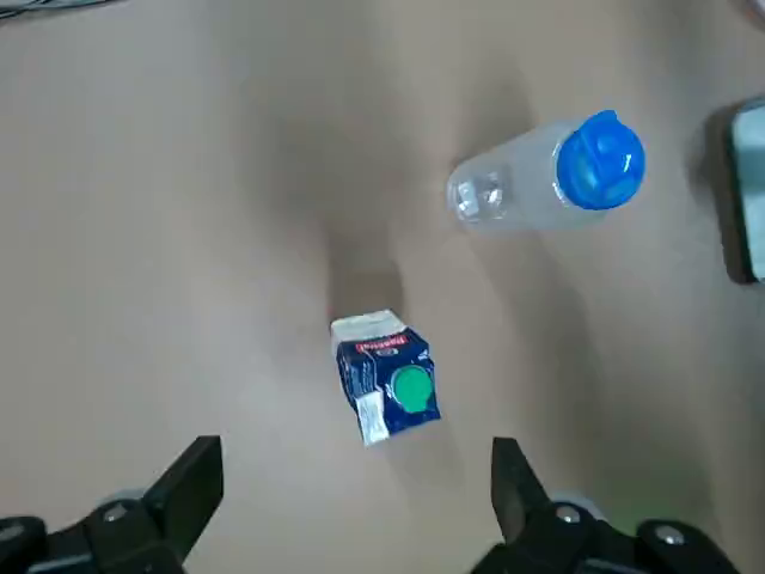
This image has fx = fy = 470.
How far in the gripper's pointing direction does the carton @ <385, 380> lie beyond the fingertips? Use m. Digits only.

0.21

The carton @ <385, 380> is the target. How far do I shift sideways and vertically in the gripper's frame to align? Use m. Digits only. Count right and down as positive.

(0.01, 0.04)

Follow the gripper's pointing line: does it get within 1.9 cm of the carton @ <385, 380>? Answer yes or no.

No

